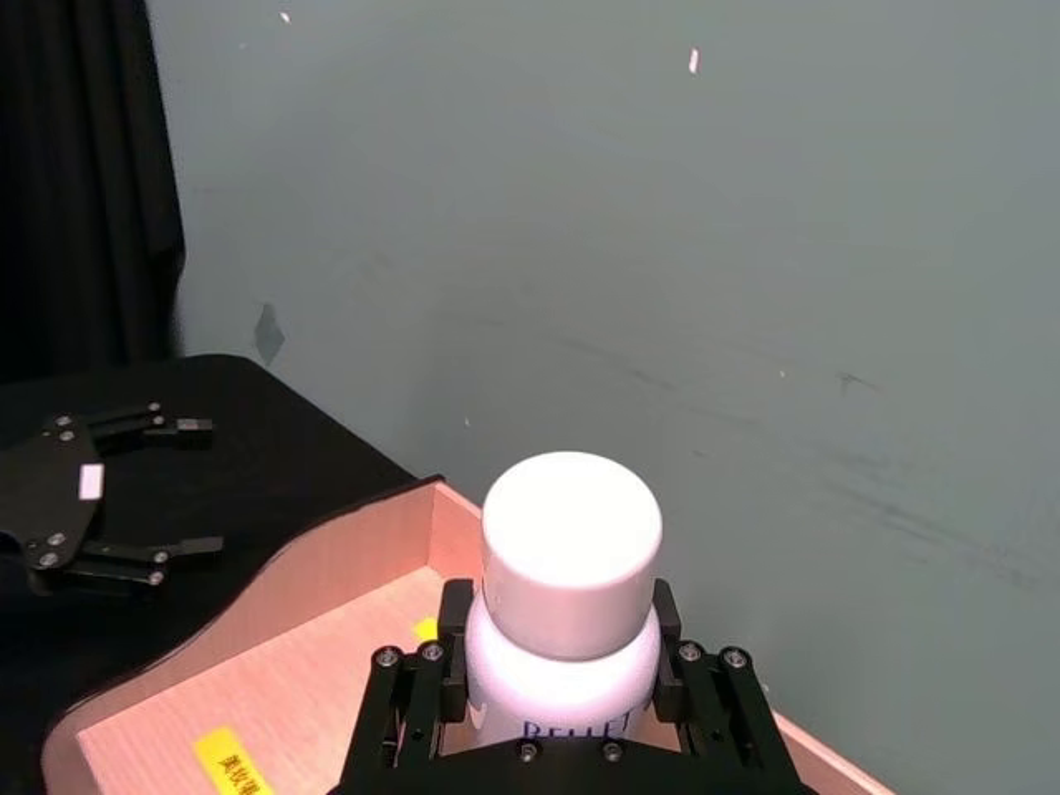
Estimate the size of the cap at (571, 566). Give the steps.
Real size ≈ 4.0 cm
Edges: (571, 452), (571, 658)
Size in the image = 658 - 452 = 206 px
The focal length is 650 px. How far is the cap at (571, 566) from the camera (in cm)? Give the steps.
Distance from the camera = focal length * real size / size in the image = 650 * 4.0 / 206 = 12.6 cm
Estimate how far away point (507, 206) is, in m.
0.469
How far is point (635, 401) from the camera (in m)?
0.432
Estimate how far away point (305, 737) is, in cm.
26.0
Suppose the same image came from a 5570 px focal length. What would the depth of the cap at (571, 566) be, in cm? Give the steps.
Distance from the camera = focal length * real size / size in the image = 5570 * 4.0 / 206 = 108.2 cm
